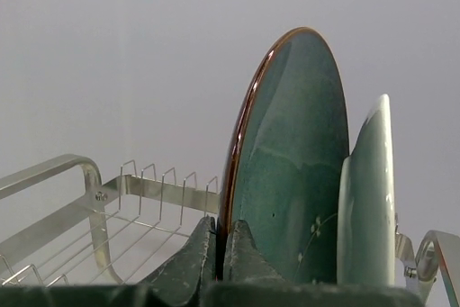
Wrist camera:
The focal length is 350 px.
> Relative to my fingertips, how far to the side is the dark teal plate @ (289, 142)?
Approximately 3.2 cm right.
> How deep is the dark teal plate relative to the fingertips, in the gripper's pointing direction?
Around 6.2 cm to go.
